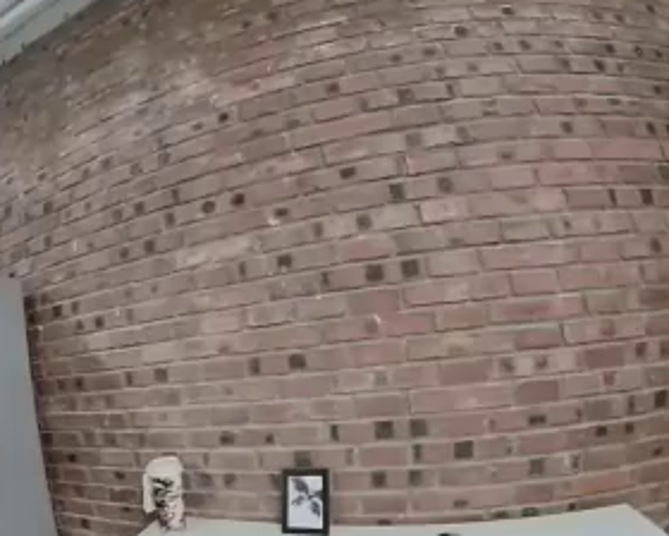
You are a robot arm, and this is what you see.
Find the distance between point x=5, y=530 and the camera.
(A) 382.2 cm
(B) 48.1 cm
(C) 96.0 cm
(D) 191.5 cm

(B)

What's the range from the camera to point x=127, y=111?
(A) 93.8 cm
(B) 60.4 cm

(A)

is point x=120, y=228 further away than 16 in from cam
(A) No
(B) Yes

(B)

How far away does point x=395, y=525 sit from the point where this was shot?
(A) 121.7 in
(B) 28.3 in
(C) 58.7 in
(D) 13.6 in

(B)

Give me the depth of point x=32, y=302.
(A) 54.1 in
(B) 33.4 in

(B)

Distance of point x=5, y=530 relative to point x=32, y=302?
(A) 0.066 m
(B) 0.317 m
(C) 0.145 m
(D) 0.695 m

(D)

